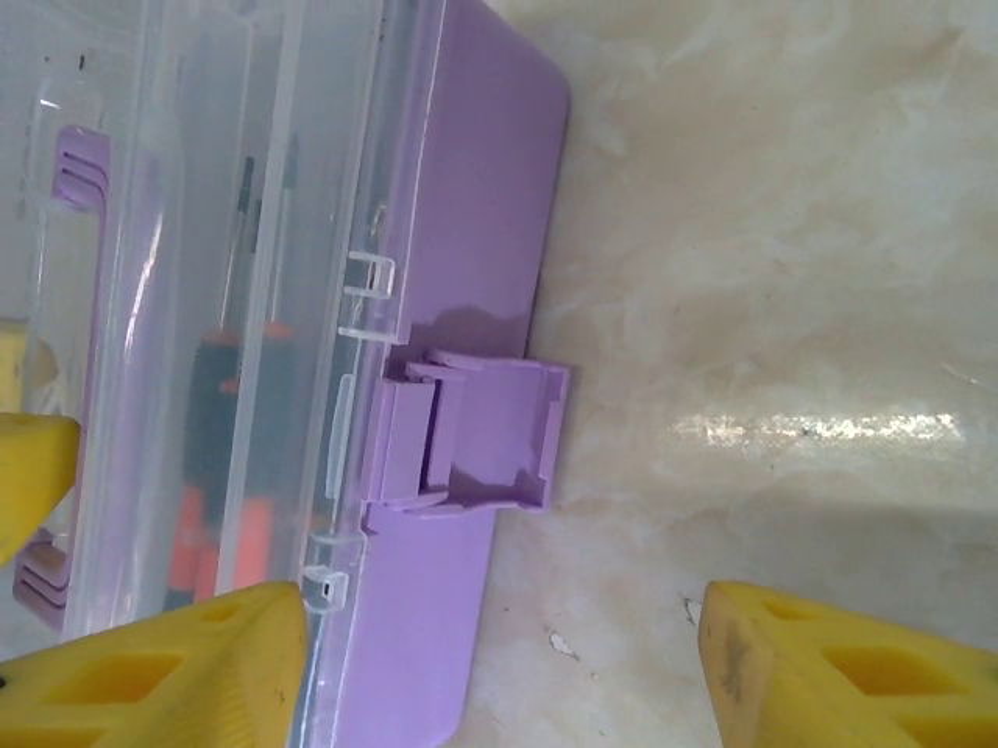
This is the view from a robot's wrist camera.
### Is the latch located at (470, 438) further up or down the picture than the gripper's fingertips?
Up.

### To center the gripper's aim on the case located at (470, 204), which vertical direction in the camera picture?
Up.

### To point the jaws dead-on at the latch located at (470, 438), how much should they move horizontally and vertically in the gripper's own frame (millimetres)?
9 millimeters left; 23 millimeters down.

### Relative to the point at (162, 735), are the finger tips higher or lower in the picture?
Higher.

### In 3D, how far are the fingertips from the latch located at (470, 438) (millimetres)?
92 millimeters.

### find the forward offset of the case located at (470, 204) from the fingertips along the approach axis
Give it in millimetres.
109 millimeters.

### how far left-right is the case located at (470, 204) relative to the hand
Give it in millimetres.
8 millimeters left.

